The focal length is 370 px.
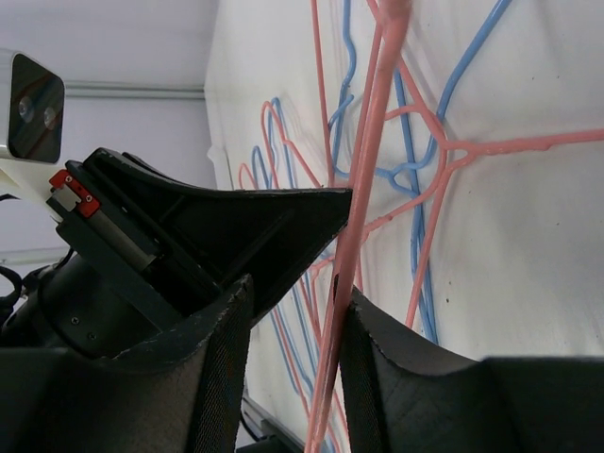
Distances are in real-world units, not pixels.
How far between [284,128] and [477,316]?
0.292 metres

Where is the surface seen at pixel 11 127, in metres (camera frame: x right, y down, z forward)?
(-0.116, -0.041, 0.146)

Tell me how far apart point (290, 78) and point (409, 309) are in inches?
10.45

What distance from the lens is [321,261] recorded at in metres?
0.350

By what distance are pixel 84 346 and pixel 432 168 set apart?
18.9 centimetres

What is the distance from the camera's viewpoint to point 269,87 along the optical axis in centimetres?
44.2

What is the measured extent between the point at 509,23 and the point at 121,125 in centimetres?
89.0

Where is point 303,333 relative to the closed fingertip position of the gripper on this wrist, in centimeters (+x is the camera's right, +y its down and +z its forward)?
(0.5, 9.6, 26.6)

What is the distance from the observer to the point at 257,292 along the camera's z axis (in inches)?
6.71

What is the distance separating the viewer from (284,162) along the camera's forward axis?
0.417 m

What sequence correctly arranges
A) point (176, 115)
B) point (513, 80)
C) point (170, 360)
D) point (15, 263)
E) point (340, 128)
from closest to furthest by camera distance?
point (170, 360) < point (513, 80) < point (340, 128) < point (15, 263) < point (176, 115)

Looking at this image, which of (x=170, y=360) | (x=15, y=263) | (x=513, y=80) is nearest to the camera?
(x=170, y=360)

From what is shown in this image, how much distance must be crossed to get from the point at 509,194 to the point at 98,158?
0.572 feet

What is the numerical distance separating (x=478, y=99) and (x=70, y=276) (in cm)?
20.1

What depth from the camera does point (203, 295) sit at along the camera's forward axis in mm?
156

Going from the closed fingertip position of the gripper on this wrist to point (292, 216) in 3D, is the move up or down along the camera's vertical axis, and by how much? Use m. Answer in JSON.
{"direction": "up", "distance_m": 0.026}

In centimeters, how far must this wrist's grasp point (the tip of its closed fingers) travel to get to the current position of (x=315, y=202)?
4.6

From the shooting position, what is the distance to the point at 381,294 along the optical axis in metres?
0.261

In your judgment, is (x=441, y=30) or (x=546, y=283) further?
(x=441, y=30)

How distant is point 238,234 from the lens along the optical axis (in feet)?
0.566

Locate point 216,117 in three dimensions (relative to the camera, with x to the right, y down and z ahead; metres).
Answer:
(-0.180, -0.236, 0.777)

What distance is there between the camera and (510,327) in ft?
0.545

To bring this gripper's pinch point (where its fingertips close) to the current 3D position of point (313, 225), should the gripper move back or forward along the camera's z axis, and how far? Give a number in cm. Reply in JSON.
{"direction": "forward", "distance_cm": 3.0}

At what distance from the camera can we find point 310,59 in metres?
0.332

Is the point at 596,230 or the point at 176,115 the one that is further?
the point at 176,115

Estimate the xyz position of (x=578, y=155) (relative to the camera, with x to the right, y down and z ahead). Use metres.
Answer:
(0.100, -0.027, 0.132)

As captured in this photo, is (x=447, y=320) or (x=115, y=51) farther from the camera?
(x=115, y=51)
